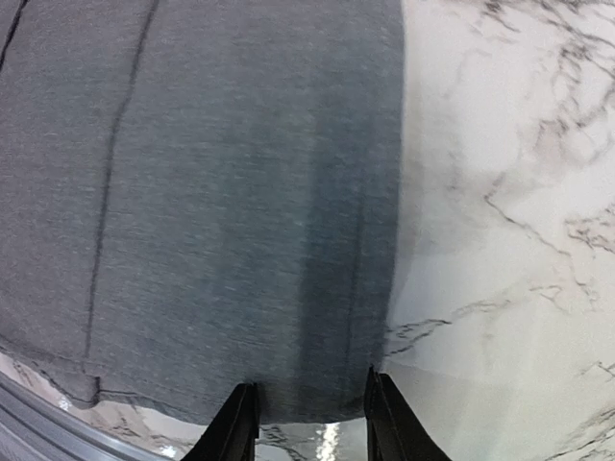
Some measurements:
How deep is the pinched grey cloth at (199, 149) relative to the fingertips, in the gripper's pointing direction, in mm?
42 mm

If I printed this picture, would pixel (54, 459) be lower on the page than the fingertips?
yes

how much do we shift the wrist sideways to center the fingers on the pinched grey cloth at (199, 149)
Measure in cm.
left by 3.4 cm

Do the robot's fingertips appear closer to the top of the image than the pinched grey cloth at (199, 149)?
no

